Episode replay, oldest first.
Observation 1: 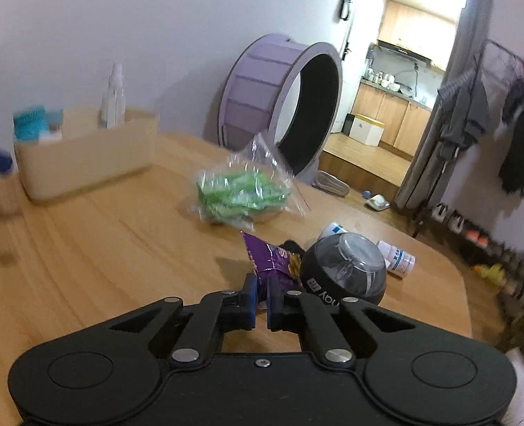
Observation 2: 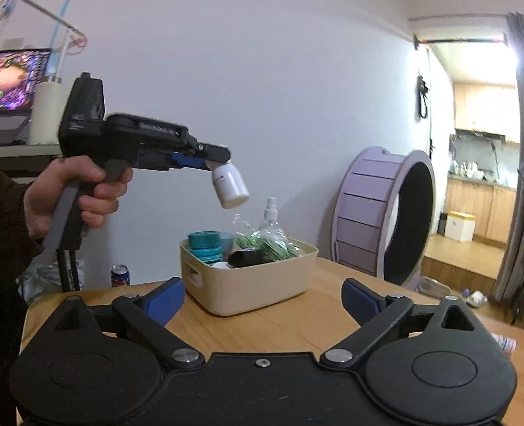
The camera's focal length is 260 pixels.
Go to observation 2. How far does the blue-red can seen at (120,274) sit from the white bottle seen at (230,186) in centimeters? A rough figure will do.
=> Around 64cm.
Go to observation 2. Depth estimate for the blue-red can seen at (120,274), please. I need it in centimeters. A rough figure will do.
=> Around 71cm.
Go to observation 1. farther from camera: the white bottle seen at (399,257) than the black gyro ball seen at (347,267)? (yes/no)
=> Yes.
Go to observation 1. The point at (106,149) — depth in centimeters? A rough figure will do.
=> Around 26cm.
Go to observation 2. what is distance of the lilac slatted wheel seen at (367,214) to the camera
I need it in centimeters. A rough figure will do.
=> Around 110cm.
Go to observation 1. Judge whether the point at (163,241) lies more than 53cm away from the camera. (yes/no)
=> No.
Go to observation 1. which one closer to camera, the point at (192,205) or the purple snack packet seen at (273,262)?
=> The purple snack packet seen at (273,262).
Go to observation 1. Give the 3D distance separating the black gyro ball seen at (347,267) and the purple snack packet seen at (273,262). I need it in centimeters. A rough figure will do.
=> Around 6cm.
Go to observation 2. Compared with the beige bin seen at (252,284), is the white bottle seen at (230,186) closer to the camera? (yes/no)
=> Yes.
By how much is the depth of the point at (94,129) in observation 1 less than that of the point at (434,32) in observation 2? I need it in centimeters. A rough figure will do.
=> 121cm.
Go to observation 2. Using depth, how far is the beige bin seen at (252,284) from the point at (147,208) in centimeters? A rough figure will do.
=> Around 65cm.
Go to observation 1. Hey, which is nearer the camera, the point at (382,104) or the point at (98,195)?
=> The point at (98,195).
